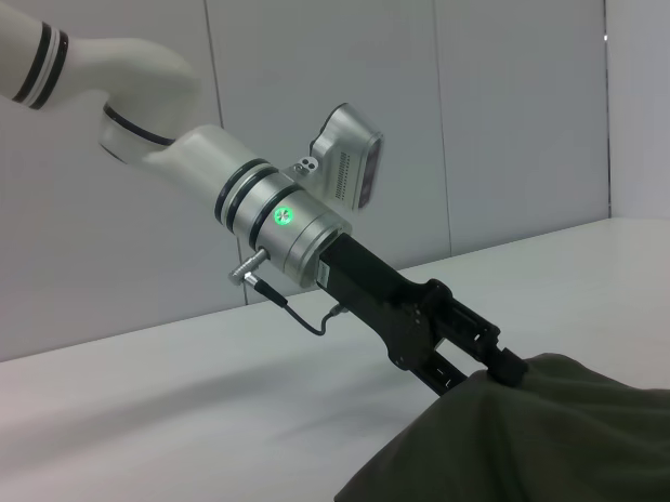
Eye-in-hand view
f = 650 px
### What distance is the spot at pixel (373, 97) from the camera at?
1.022 m

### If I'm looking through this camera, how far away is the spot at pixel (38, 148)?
0.787 m

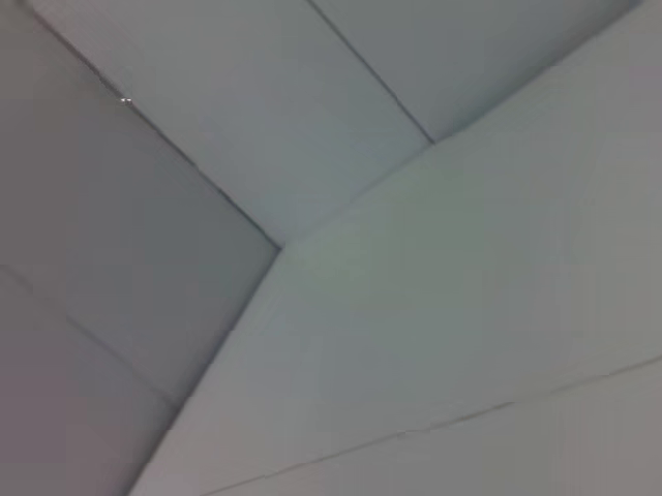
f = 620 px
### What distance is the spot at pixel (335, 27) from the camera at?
0.901 m

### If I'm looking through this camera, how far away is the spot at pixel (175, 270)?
1.052 m

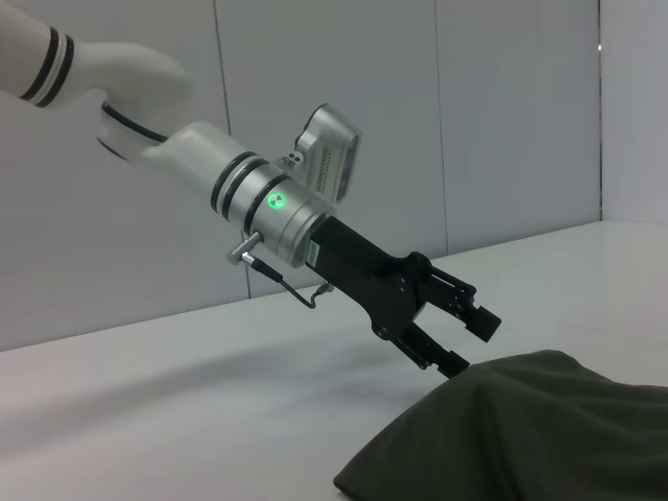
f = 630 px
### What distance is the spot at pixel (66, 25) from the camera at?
0.784 m

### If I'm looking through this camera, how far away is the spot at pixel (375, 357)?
0.643 m

